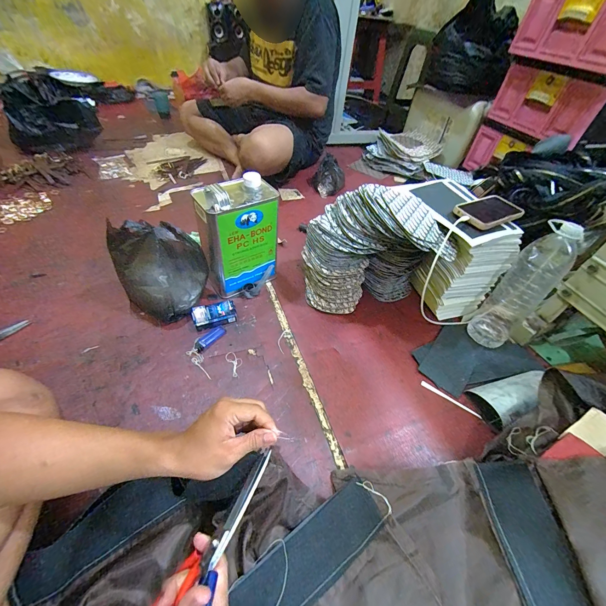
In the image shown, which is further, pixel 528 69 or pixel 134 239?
pixel 528 69

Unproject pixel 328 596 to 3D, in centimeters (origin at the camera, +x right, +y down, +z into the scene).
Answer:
(3.2, 38.0, 38.1)

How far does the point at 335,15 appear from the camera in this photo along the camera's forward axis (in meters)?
1.04

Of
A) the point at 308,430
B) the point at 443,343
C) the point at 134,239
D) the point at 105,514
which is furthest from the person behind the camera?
the point at 443,343

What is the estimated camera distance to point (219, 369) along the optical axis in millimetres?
622

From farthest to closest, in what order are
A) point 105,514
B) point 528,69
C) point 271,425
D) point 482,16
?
point 482,16 → point 528,69 → point 105,514 → point 271,425

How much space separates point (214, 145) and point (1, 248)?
0.93 metres

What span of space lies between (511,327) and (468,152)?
1.07m

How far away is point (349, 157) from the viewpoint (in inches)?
56.39

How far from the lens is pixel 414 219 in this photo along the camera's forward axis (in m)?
0.61

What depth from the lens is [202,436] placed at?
12.72 inches

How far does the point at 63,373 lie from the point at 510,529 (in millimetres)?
820

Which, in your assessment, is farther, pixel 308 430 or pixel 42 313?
pixel 42 313

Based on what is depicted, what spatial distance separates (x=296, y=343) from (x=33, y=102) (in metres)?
1.81

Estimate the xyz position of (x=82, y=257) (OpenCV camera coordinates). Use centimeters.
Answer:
(-65.1, -13.4, 87.0)

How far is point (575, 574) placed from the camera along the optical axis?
15.45 inches

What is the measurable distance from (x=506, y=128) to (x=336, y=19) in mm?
809

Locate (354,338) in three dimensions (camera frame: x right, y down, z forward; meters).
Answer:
(0.124, 0.086, 0.711)

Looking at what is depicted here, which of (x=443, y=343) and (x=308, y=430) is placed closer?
(x=308, y=430)

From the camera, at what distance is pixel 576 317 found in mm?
733

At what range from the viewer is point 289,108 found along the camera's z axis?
116.7 centimetres

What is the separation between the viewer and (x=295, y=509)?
454mm

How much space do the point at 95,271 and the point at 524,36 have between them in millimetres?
1647
